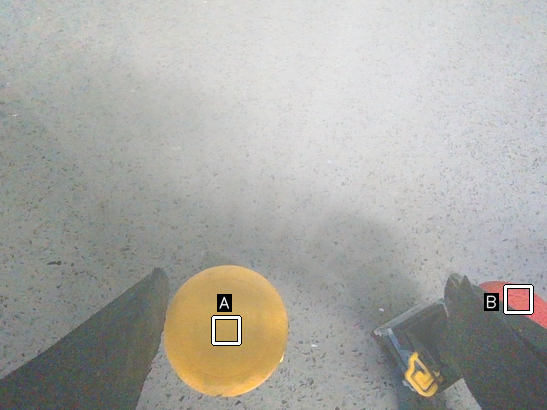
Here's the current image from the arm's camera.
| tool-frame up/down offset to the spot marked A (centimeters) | 1.3 down |
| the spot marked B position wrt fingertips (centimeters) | 7.6 right, 1.6 down and 0.8 forward |
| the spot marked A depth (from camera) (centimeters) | 10.2 |
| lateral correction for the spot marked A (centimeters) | 2.3 left |
